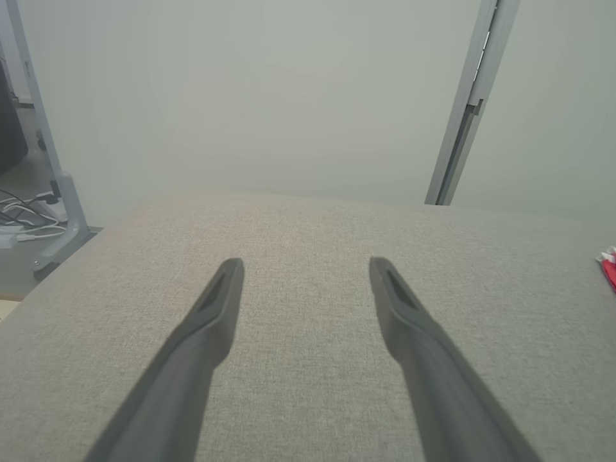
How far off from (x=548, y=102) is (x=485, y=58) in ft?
0.62

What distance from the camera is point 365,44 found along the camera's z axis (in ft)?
2.26

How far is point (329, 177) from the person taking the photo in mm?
842

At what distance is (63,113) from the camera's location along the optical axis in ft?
2.68

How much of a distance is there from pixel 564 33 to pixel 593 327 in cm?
68.5

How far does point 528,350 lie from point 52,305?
15.61 inches

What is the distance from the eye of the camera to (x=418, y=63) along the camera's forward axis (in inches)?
27.35

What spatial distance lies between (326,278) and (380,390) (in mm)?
117

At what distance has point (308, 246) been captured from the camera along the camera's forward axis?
0.35m

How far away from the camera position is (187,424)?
0.06 metres

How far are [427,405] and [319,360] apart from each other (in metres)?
0.17

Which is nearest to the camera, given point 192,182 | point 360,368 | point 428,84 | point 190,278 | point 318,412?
point 318,412

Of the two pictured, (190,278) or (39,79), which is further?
(39,79)

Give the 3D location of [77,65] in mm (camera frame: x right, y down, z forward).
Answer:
(-554, -399, 760)

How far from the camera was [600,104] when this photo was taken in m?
0.70

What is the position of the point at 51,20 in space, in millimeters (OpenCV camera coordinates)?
(-590, -485, 718)

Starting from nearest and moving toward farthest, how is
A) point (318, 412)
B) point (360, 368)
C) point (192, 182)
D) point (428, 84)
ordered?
point (318, 412) → point (360, 368) → point (428, 84) → point (192, 182)

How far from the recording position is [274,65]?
0.73 metres

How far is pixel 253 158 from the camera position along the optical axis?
835 mm

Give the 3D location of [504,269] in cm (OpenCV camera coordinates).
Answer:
(21.1, 4.1, 33.1)

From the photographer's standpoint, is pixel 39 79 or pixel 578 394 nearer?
pixel 578 394

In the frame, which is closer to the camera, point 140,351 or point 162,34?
point 140,351

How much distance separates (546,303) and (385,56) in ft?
2.01
